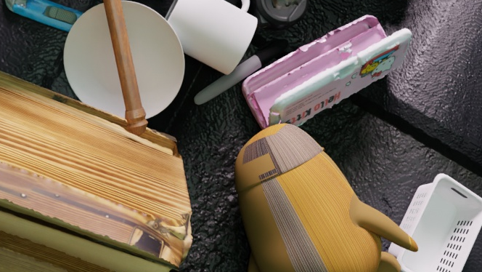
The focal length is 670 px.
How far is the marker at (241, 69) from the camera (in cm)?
79.2
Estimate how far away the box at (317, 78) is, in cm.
78.1
